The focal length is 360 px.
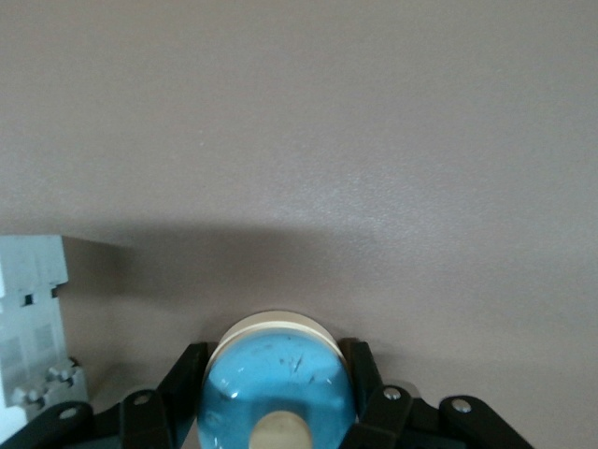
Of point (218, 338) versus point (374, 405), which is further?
point (218, 338)

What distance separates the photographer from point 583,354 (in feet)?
0.527

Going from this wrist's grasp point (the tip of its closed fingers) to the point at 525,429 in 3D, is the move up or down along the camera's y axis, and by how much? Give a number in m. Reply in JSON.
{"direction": "down", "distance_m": 0.030}

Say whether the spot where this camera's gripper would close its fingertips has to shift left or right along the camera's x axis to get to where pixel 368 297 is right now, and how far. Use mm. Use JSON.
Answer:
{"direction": "right", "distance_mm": 40}

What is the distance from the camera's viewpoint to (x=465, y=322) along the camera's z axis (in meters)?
0.158

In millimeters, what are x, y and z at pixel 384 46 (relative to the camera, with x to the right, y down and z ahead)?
(37, -79, 159)

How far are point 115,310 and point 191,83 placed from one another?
0.101m

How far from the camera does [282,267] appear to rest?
0.505 ft

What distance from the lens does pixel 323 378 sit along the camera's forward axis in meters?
0.122

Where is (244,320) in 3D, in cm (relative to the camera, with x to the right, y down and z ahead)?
(-2.4, 3.9, 15.0)

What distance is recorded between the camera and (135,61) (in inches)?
6.00

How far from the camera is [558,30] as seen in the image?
0.163 m

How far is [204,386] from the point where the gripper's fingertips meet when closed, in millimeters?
43

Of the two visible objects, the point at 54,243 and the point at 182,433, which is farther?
the point at 54,243

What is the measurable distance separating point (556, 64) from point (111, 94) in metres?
0.197

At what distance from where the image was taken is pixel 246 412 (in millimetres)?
117

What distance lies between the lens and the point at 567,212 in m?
0.162

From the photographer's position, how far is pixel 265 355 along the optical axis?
12.3 cm

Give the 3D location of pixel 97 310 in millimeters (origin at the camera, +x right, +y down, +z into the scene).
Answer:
(-85, 35, 149)

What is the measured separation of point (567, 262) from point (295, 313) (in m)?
0.124

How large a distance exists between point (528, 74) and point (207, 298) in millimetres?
174

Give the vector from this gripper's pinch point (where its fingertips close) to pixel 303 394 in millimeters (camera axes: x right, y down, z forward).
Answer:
(12, -4, -45)

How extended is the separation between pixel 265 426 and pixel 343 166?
4.05 inches

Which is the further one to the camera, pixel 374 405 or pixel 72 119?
pixel 72 119

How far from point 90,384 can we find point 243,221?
0.305 ft
